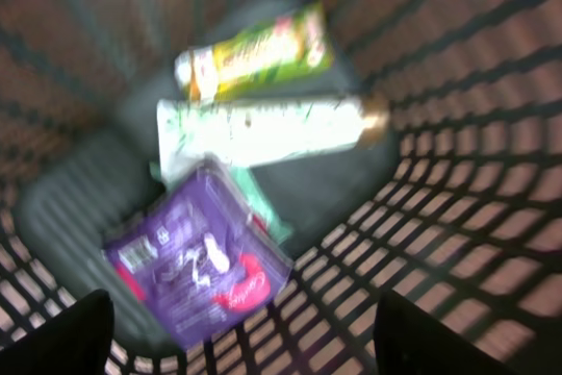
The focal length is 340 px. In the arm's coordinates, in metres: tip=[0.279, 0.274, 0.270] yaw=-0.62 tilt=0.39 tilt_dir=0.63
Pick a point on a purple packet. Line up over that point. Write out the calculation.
Purple packet: pixel (197, 259)
Going straight down, the gripper lands at: (208, 213)
Offset right in the picture ≈ -0.009 m
Offset up in the picture ≈ -0.039 m
Picture right, in the arm's axes = (cos(yaw), sin(yaw)) = (cos(-0.62), sin(-0.62)) = (0.814, -0.581)
Picture up, in the arm's axes = (-sin(yaw), cos(yaw)) = (0.581, 0.814)
Move = offset right · picture right + offset up · picture up = -0.009 · (0.814, -0.581) + (-0.039) · (0.581, 0.814) = (-0.030, -0.027) m
New position = tip + move = (0.279, 0.274) + (-0.030, -0.027) = (0.249, 0.247) m
Distance to move = √((-0.030)² + (-0.027)²) = 0.040 m
Lined up before the move (within 0.02 m)? 0.040 ≥ 0.02, so no
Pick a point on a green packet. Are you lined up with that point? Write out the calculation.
Green packet: pixel (280, 51)
Going straight down, the gripper lands at: (208, 213)
Offset right in the picture ≈ 0.063 m
Offset up in the picture ≈ 0.139 m
Picture right, in the arm's axes = (cos(yaw), sin(yaw)) = (cos(-0.62), sin(-0.62)) = (0.814, -0.581)
Picture up, in the arm's axes = (-sin(yaw), cos(yaw)) = (0.581, 0.814)
Move = offset right · picture right + offset up · picture up = 0.063 · (0.814, -0.581) + 0.139 · (0.581, 0.814) = (0.132, 0.077) m
New position = tip + move = (0.279, 0.274) + (0.132, 0.077) = (0.411, 0.351) m
Distance to move = √(0.132² + 0.077²) = 0.153 m
Lined up (within 0.02 m)? 0.153 ≥ 0.02, so no
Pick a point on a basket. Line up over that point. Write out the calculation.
Basket: pixel (27, 68)
Going straight down, the gripper lands at: (208, 213)
Offset right in the picture ≈ -0.102 m
Offset up in the picture ≈ 0.091 m
Picture right, in the arm's axes = (cos(yaw), sin(yaw)) = (cos(-0.62), sin(-0.62)) = (0.814, -0.581)
Picture up, in the arm's axes = (-sin(yaw), cos(yaw)) = (0.581, 0.814)
Move = offset right · picture right + offset up · picture up = -0.102 · (0.814, -0.581) + 0.091 · (0.581, 0.814) = (-0.030, 0.133) m
New position = tip + move = (0.279, 0.274) + (-0.030, 0.133) = (0.249, 0.407) m
Distance to move = √((-0.030)² + 0.133²) = 0.136 m
Lined up before the move (within 0.02 m)? 0.136 ≥ 0.02, so no
